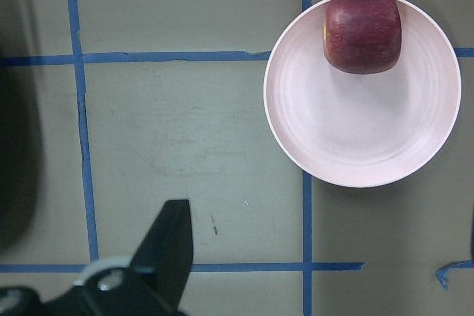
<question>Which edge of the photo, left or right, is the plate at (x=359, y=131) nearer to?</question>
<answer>right</answer>
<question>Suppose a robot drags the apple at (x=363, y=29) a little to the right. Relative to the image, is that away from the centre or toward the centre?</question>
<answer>away from the centre</answer>
